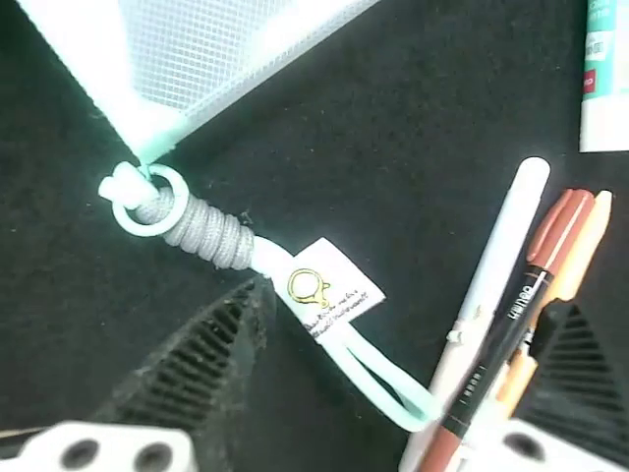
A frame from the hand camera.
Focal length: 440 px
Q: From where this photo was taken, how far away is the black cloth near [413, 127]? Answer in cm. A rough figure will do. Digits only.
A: 16
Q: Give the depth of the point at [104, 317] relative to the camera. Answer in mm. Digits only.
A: 145
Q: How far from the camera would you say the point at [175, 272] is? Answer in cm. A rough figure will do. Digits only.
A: 15
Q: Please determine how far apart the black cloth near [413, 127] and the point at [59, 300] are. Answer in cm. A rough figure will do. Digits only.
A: 13
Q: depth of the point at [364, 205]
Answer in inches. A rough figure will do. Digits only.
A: 6
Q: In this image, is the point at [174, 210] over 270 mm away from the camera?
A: Nope.
